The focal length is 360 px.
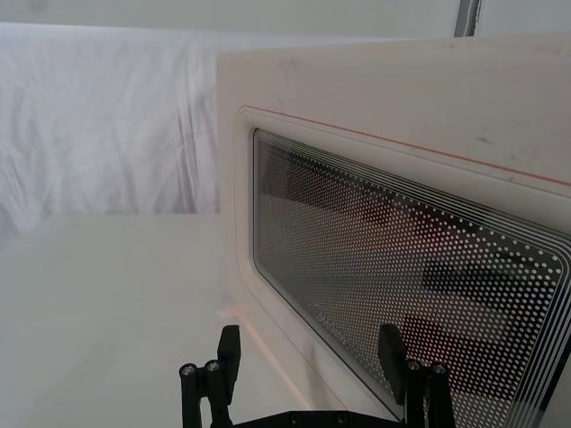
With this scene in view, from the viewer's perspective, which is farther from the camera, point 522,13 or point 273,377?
point 522,13

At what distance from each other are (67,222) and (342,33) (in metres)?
0.699

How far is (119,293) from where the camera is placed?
41.5 cm

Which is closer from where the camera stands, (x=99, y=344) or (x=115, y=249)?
(x=99, y=344)

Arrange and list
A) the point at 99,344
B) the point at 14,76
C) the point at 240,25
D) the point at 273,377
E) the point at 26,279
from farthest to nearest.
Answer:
the point at 240,25
the point at 14,76
the point at 26,279
the point at 99,344
the point at 273,377

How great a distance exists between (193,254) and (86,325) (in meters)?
0.166

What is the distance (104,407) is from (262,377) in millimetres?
126

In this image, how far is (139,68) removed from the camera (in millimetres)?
605

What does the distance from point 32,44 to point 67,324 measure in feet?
1.592

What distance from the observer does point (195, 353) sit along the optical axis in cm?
33.2

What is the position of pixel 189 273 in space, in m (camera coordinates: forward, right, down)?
(0.454, -0.122, 0.076)

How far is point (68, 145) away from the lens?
635mm

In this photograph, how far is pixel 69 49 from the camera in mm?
587

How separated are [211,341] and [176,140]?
42.0cm

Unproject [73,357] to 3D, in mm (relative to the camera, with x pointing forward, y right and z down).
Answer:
(326, -195, 132)

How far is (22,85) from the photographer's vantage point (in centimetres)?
59.6

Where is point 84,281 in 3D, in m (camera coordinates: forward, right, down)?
(0.434, -0.245, 0.083)

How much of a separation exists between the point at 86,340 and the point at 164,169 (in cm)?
38.5

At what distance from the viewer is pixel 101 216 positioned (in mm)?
617

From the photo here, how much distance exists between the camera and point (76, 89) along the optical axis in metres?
0.606

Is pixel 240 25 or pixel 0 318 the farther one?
pixel 240 25

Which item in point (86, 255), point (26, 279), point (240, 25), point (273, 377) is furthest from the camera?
point (240, 25)

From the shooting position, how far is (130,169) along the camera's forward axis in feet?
2.170
